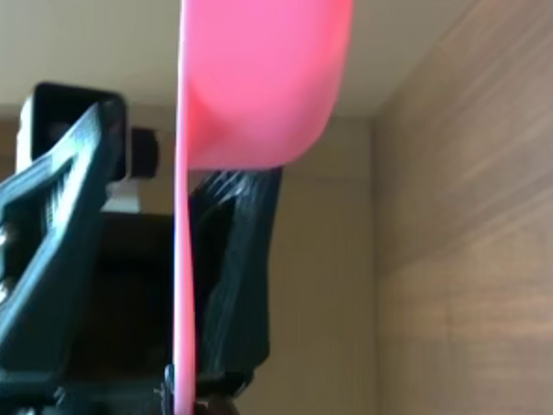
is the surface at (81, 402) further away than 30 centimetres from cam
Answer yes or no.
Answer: no
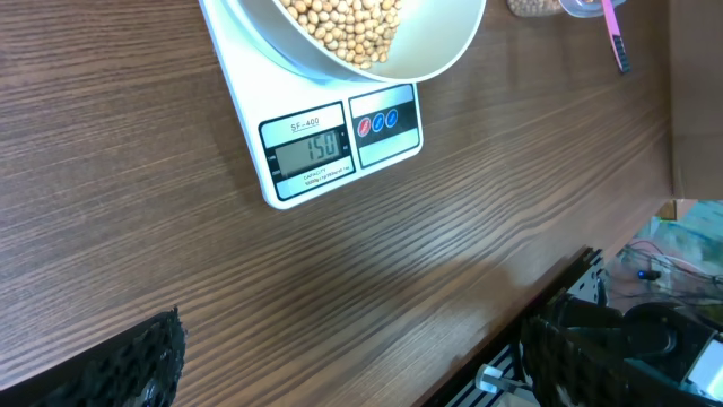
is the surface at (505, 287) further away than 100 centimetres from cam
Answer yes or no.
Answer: no
